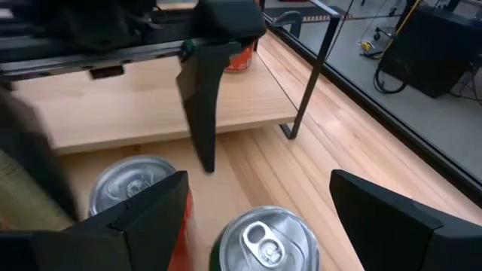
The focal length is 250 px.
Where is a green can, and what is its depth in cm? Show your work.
Pixel: (266, 241)
Opposite edges: (217, 238), (315, 238)
Apparent span = 315 - 217 = 98 px
Real span ≈ 5.4 cm
Distance = focal length × real span / apparent span = 250 × 5.4 / 98 = 13.8 cm
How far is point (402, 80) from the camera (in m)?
2.051
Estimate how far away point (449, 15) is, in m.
1.791
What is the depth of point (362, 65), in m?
2.314
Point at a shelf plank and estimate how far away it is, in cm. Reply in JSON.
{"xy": [117, 111], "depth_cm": 31.5}
